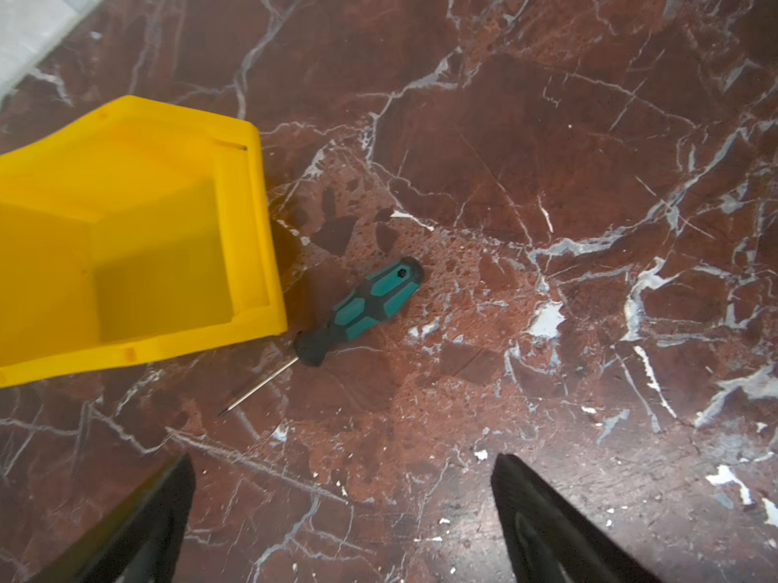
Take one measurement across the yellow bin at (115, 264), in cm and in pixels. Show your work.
Physical size ≈ 12.1 cm
Opposite edges: (83, 116), (126, 364)
Size in the image = √((126 - 83)² + (364 - 116)²) = 252 px
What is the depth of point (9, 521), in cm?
27.8
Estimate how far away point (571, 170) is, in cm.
18.0
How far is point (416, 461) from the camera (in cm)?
19.6
